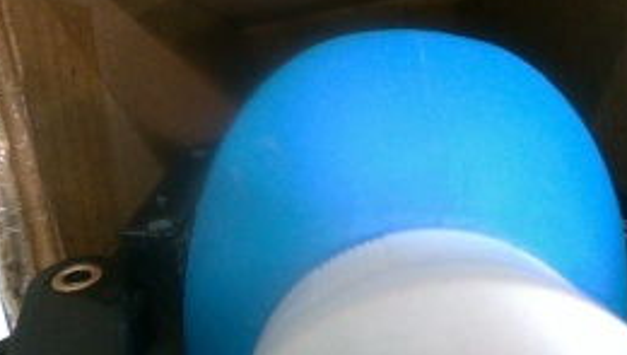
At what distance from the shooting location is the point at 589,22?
10.5cm

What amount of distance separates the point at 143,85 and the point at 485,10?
0.407 feet

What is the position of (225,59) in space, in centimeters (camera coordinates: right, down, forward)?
(-2.9, -3.9, 17.3)

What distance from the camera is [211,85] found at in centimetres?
15.4

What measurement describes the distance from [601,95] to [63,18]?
0.331 ft

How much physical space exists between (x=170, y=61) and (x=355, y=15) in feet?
0.342

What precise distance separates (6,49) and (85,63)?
0.064 feet

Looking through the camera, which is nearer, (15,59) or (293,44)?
(15,59)

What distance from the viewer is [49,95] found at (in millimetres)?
76

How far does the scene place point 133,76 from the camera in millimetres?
103

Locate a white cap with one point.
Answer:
(456,341)

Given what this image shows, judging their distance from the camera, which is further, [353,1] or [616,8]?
[353,1]

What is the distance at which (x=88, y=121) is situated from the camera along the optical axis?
0.086 metres

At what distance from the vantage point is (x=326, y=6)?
0.195 m

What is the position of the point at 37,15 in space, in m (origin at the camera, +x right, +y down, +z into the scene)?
(-0.039, -0.023, 0.073)

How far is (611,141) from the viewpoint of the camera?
105mm

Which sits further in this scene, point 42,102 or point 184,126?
point 184,126

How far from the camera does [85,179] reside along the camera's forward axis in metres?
0.078
